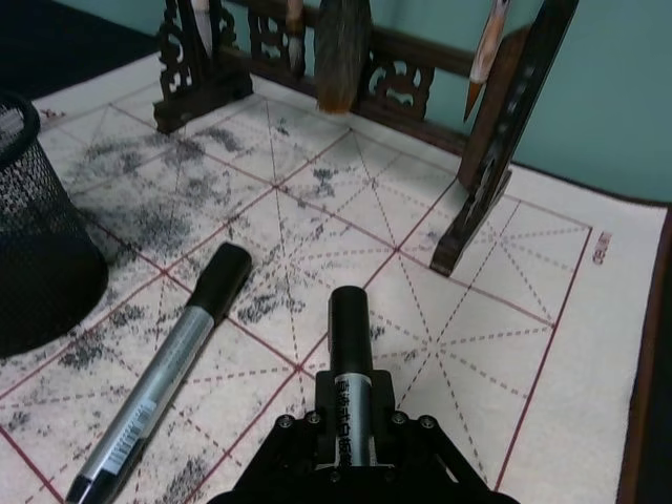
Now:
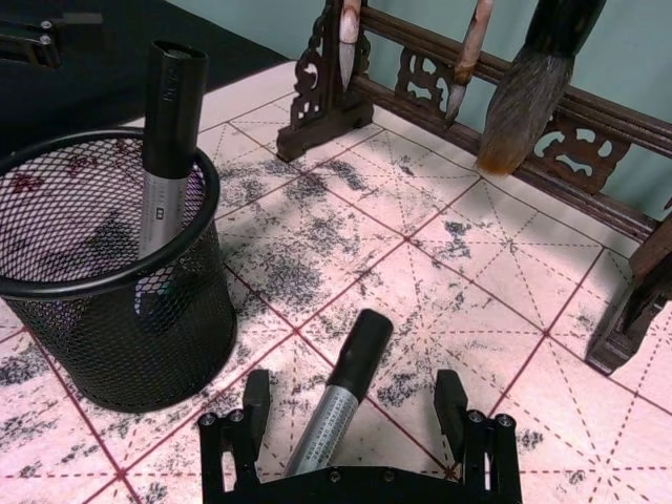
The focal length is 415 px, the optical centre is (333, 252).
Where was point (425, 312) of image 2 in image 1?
[287, 244]
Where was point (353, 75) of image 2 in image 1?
[215, 43]
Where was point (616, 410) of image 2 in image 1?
[451, 301]
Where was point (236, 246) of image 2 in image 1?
[111, 209]
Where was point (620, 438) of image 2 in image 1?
[450, 321]
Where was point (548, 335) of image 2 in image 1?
[398, 251]
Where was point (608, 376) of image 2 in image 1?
[448, 276]
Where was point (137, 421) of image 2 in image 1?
[2, 364]
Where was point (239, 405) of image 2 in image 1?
[106, 339]
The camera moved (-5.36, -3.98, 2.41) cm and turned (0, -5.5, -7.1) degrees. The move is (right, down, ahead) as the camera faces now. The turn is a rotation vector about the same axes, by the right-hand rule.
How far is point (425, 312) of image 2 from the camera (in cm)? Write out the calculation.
Match in image 1: (287, 244)
Lens distortion: small
Without the rotation = (287, 244) rotated by (0, 5.5, 7.1) degrees = (328, 241)
Disparity in x = 328 − 425 = -97 px
Pixels from centre = 328 − 333 = -5 px
Depth = (focal length × move right − pixels from centre × move ahead) / disparity = (415 × (-5.36) − (-5) × 2.41) / (-97) = (-2224.4 − (-12.05)) / (-97) = -2212.35 / (-97) = 22.8 cm
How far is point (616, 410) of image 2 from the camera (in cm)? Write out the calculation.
Match in image 1: (451, 301)
Lens distortion: small
Without the rotation = (451, 301) rotated by (0, 5.5, 7.1) degrees = (488, 320)
Disparity in x = 488 − 616 = -128 px
Pixels from centre = 488 − 333 = 155 px
Depth = (focal length × move right − pixels from centre × move ahead) / disparity = (415 × (-5.36) − 155 × 2.41) / (-128) = (-2224.4 − 373.55) / (-128) = -2597.95 / (-128) = 20.3 cm
